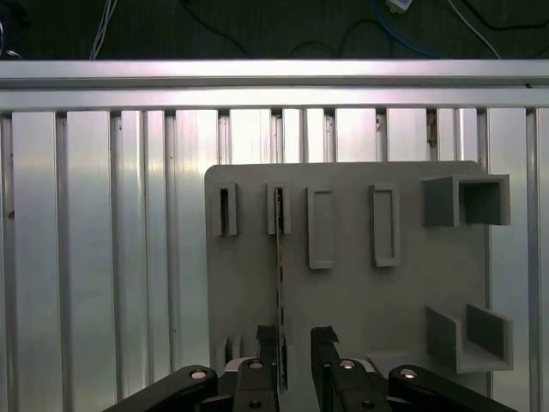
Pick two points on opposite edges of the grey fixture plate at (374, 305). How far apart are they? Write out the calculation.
True span ≈ 20.7 cm
Opposite edges: (208, 289), (485, 283)
Span in pixels = sqrt((485 - 208)^2 + (289 - 283)^2) = 277 px
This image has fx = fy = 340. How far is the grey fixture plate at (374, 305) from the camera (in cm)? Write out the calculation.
Depth = focal length * true span / span in pixels = 340 * 20.7 / 277 = 25.4 cm
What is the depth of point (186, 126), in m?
0.25
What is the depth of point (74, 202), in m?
0.25
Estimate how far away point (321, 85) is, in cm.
26.2
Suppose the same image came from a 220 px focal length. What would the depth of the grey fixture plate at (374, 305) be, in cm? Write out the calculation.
Depth = focal length * true span / span in pixels = 220 * 20.7 / 277 = 16.4 cm
